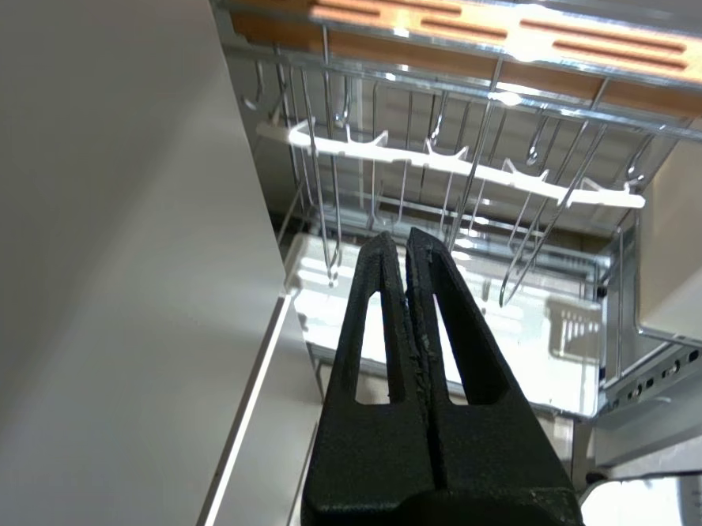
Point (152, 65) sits 7.4 in from the camera.
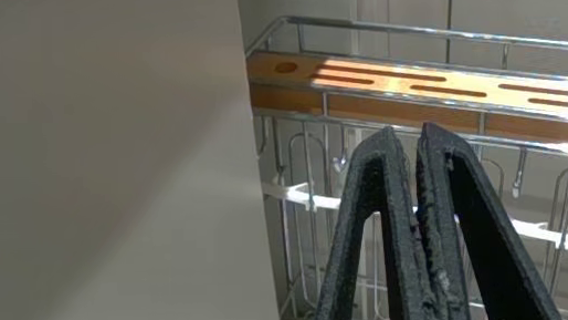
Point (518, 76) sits 22.8 in from the camera.
